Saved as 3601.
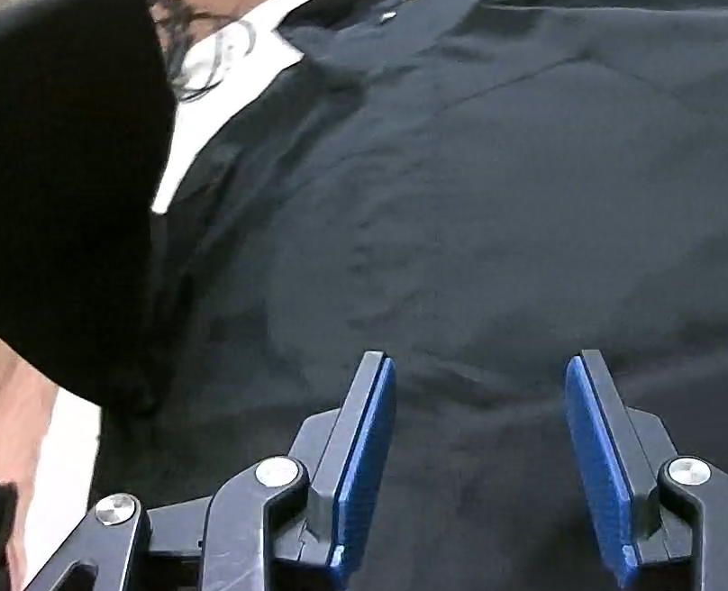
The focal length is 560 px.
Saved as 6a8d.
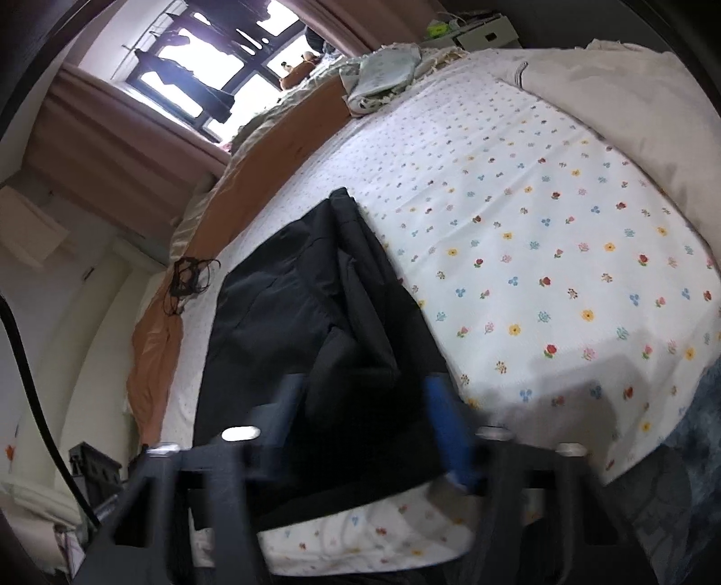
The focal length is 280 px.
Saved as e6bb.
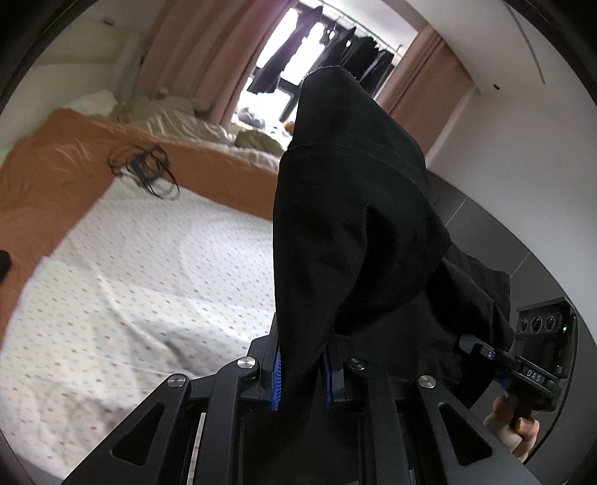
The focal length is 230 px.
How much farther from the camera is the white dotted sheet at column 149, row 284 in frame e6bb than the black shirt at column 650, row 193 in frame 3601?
21.7cm.

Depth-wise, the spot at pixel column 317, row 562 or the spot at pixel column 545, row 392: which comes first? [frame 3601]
The spot at pixel column 317, row 562.

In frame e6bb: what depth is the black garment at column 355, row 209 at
~8.9cm.

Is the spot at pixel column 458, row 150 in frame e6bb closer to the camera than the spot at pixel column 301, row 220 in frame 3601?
No.

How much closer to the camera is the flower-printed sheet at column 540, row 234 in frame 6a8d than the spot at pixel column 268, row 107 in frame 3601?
30.7cm.

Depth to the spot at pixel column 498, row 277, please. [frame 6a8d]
~16.8cm.

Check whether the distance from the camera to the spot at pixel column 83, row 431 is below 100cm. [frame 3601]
Yes.

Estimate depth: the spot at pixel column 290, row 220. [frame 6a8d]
~52.5cm.

